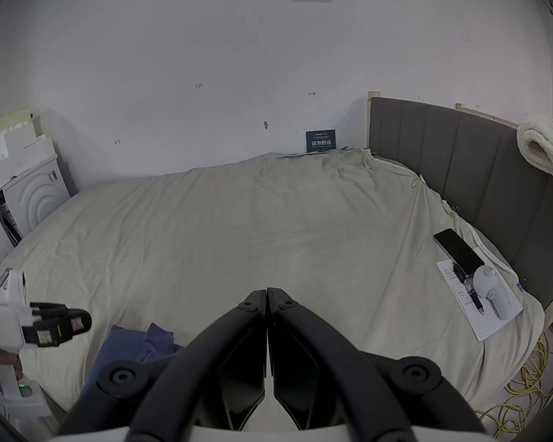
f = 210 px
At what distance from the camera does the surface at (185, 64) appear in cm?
approximately 82.7 cm

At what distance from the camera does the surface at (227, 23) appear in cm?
approximately 72.2 cm

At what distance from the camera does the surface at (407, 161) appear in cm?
approximately 69.8 cm

